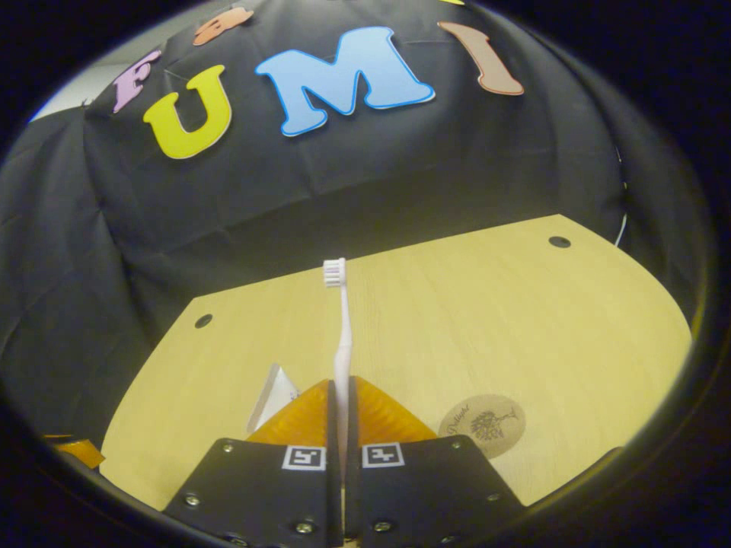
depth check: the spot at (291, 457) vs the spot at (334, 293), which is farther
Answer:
Probably the spot at (334, 293).
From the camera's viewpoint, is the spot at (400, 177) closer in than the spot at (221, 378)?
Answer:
No.
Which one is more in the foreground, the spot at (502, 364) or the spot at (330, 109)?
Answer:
It looks like the spot at (502, 364) is nearer.
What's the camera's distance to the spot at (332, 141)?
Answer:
46.5 centimeters or so.
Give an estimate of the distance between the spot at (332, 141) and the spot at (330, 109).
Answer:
Somewhere around 8.5 centimeters.
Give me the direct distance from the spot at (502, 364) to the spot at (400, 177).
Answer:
Best guess: 45.0 centimeters.
